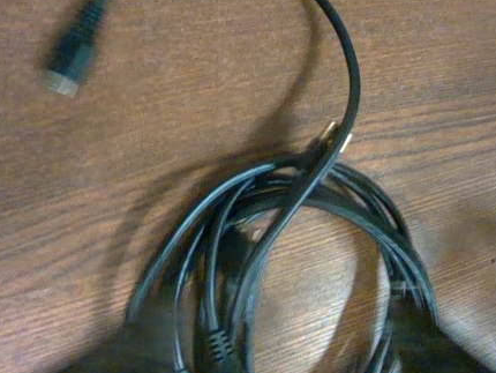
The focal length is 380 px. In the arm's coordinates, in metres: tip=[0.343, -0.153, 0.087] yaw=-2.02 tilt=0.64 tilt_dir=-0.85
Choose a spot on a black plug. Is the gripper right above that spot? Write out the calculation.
Black plug: at (67, 65)
Where the gripper would land: (239, 266)
Offset right in the image ≈ -0.084 m
Offset up in the image ≈ 0.094 m
Image right, in the arm's axes = (cos(yaw), sin(yaw)) = (cos(-2.02), sin(-2.02)) = (-0.434, -0.901)
Image up, in the arm's axes = (-sin(yaw), cos(yaw)) = (0.901, -0.434)
Move = offset right × image right + offset up × image up = -0.084 × (-0.434, -0.901) + 0.094 × (0.901, -0.434) = (0.121, 0.035) m
Goal = tip + move = (0.343, -0.153) + (0.121, 0.035) = (0.464, -0.118) m
Length of the move = √(0.121² + 0.035²) = 0.126 m
Lined up (within 0.02 m)? 0.126 ≥ 0.02, so no
